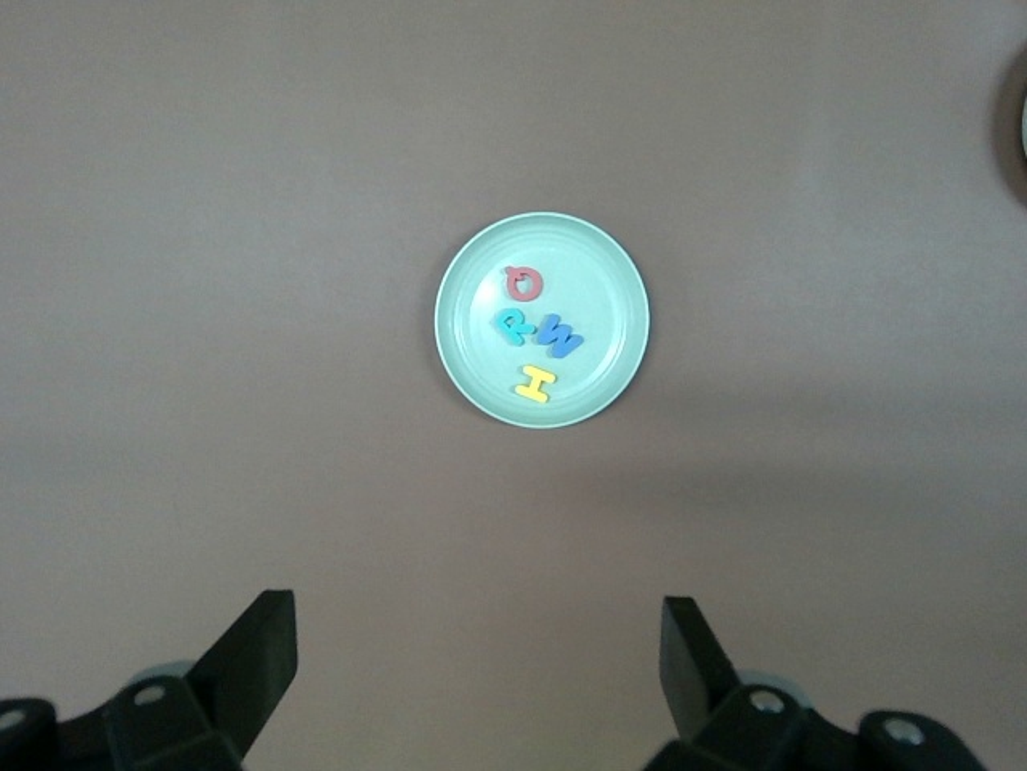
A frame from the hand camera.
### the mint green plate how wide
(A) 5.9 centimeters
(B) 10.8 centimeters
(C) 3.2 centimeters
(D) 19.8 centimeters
(D) 19.8 centimeters

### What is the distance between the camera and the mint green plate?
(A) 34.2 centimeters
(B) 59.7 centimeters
(B) 59.7 centimeters

